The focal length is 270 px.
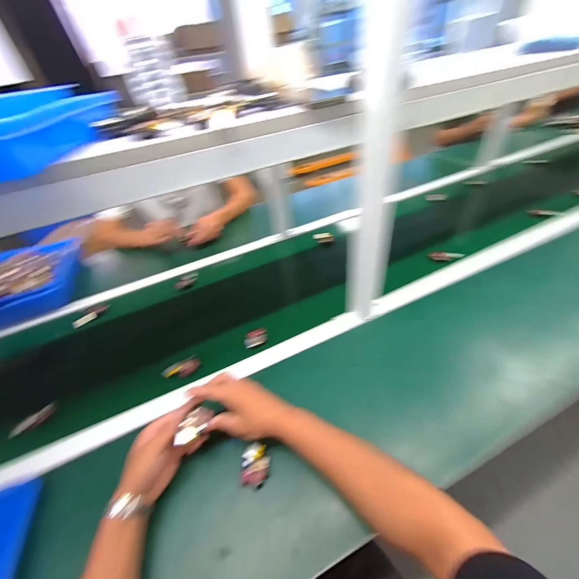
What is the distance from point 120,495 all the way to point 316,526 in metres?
0.263

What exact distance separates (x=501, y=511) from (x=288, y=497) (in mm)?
979

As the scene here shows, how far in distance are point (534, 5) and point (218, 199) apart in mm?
1293

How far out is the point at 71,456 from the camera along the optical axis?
44.9 cm

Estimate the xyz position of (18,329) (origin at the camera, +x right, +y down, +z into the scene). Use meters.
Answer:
(-0.746, 0.111, 0.743)

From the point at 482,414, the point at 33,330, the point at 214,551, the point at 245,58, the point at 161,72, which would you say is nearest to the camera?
the point at 214,551

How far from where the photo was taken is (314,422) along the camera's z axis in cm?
39.0

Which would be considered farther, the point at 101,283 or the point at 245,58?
the point at 101,283

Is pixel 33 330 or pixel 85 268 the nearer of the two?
pixel 33 330

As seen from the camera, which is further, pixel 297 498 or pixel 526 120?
pixel 526 120

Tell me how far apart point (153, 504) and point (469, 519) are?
1.295ft

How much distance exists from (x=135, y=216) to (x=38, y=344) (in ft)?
1.781

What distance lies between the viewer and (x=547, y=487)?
82.3 centimetres

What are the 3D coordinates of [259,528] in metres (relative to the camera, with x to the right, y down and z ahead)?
(-0.040, 0.320, 0.362)

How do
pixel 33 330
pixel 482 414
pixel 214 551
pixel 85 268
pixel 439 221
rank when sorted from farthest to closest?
pixel 439 221
pixel 85 268
pixel 33 330
pixel 482 414
pixel 214 551

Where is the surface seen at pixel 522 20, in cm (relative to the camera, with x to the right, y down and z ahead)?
(79.6, -91.9, 92.2)

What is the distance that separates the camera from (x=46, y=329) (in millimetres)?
853

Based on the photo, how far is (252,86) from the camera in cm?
53.3

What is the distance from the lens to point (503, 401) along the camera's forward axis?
0.553m

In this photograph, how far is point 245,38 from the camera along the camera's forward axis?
0.659m

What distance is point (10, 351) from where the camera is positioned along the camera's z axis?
32.18 inches

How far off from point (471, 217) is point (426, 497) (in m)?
1.065

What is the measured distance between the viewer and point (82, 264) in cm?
95.3
